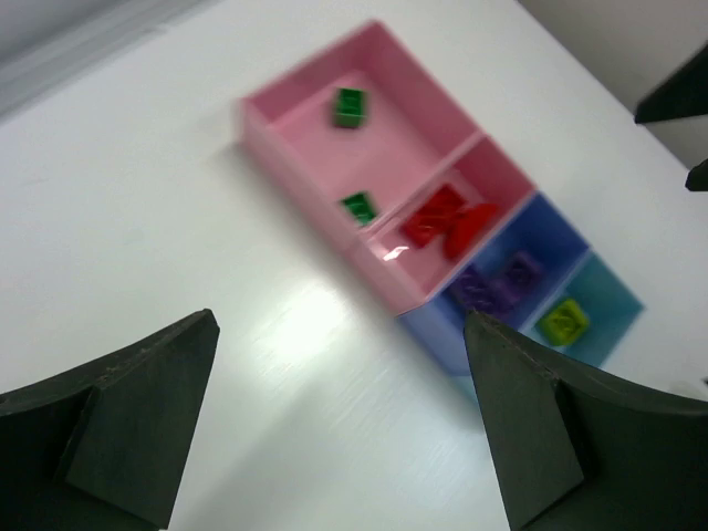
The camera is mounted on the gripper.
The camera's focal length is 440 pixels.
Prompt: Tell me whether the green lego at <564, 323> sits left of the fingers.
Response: no

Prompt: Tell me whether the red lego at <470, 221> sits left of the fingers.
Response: no

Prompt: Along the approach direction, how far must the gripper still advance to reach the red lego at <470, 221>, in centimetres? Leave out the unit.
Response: 22.4

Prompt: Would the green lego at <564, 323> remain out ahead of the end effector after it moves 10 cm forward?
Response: yes

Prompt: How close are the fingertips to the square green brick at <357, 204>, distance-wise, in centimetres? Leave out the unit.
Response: 27.9

